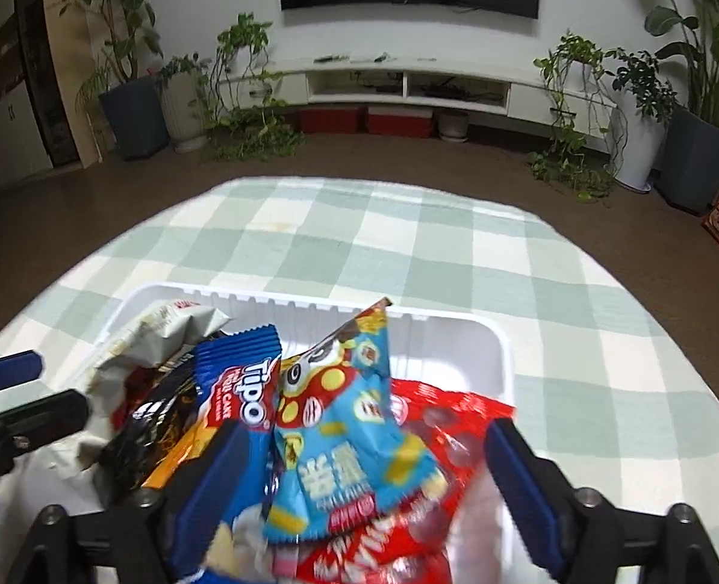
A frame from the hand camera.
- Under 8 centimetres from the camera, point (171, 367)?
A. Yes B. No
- B
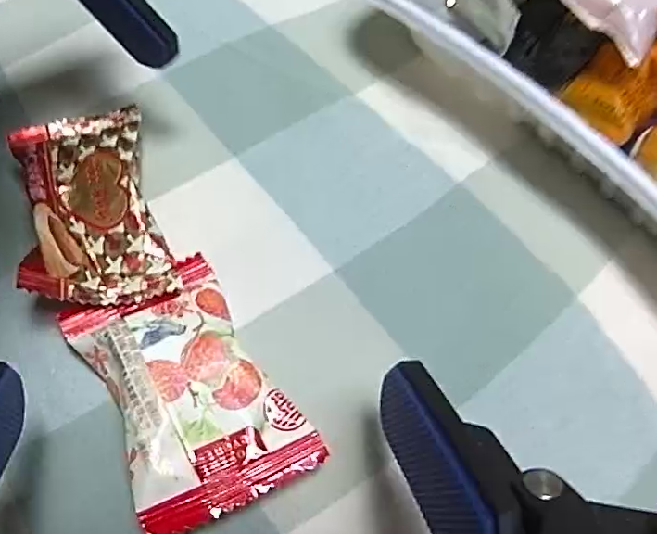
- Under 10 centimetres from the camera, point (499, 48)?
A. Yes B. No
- B
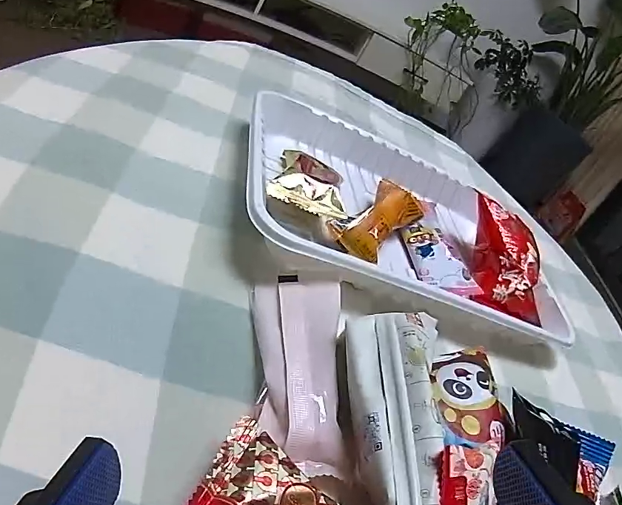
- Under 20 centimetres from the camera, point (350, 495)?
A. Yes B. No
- A
